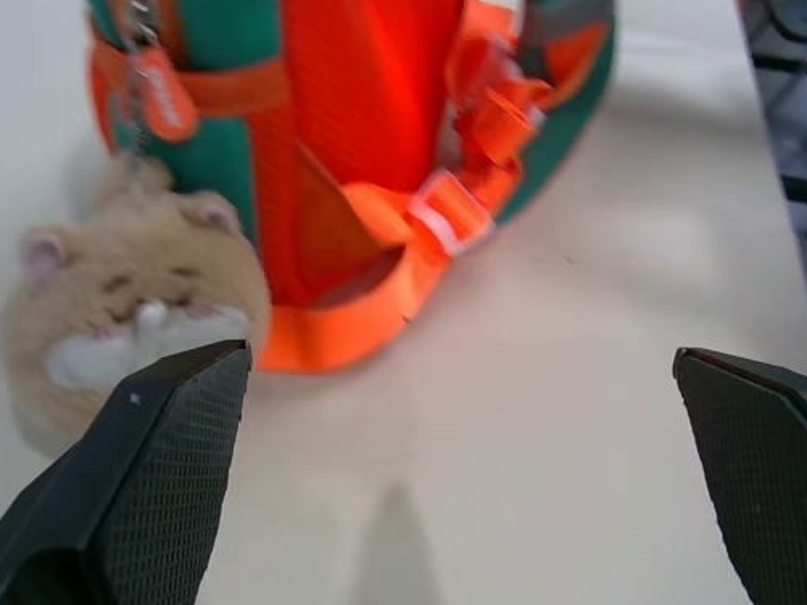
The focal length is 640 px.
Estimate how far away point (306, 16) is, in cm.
17.5
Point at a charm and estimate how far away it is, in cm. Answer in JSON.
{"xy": [128, 314], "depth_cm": 16.6}
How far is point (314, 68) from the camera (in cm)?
18.6
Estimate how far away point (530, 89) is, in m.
0.242
